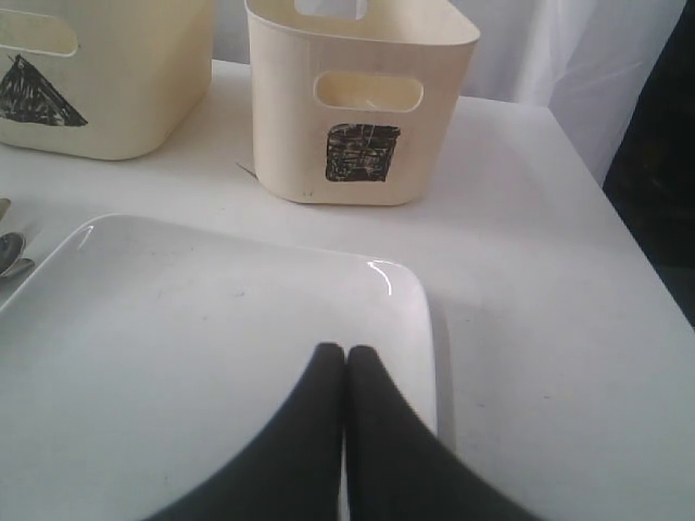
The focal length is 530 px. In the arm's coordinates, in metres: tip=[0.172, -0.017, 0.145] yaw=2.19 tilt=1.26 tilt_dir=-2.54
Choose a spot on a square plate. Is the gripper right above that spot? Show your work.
Square plate: at (163, 357)
Spot straight below the gripper: below the image
Offset right in the image: about -0.089 m
Offset up in the image: about 0.120 m
Image right, in the arm's axes = (cos(yaw), sin(yaw)) = (cos(2.19), sin(2.19)) = (-0.580, 0.814)
Image up, in the arm's axes = (-sin(yaw), cos(yaw)) = (-0.814, -0.580)
Move = offset right * image right + offset up * image up = -0.089 * (-0.580, 0.814) + 0.120 * (-0.814, -0.580) = (-0.046, -0.142) m
Goal = tip + move = (0.172, -0.017) + (-0.046, -0.142) = (0.126, -0.159) m
Distance to move = sqrt((-0.046)^2 + (-0.142)^2) = 0.149 m
Lined up (within 0.02 m)? 0.149 >= 0.02, so no
